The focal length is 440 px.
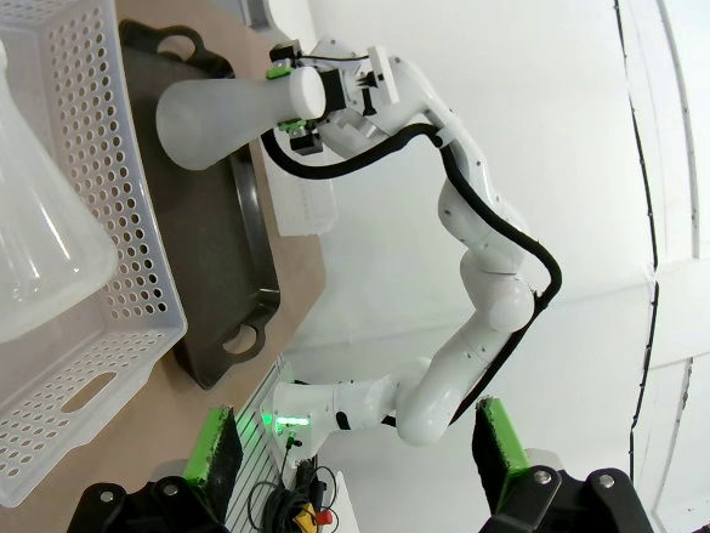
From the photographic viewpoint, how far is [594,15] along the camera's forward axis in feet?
4.484

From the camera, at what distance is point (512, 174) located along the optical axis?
5.336 ft

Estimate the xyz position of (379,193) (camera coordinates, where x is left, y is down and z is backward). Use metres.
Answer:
(-0.100, -0.297, -1.776)

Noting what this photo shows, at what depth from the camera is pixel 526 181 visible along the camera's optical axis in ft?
5.326

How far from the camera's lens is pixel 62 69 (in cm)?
26.2

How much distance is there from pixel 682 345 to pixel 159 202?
220.2 centimetres

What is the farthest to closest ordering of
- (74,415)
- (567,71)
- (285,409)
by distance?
1. (567,71)
2. (285,409)
3. (74,415)

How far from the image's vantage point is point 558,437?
1.906 meters

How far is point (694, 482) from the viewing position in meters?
1.875

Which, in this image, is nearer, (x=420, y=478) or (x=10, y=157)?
(x=10, y=157)

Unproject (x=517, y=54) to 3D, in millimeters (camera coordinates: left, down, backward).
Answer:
(-626, -815, -1477)

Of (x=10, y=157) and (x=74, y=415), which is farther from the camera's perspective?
(x=74, y=415)

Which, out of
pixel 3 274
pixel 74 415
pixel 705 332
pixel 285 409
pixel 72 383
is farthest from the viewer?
pixel 705 332

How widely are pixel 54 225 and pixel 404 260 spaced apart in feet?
5.533

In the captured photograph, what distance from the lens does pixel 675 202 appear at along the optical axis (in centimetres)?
151.0

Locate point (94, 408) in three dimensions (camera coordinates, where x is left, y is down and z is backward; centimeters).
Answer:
(15.0, 8.1, -21.3)

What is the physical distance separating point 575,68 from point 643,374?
1406mm

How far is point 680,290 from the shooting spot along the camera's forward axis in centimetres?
160.0

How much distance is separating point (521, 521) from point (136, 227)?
30.3cm

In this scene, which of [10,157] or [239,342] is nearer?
[10,157]

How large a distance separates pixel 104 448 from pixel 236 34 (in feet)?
2.322

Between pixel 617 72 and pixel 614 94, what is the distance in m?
0.094

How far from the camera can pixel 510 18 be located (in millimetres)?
1439
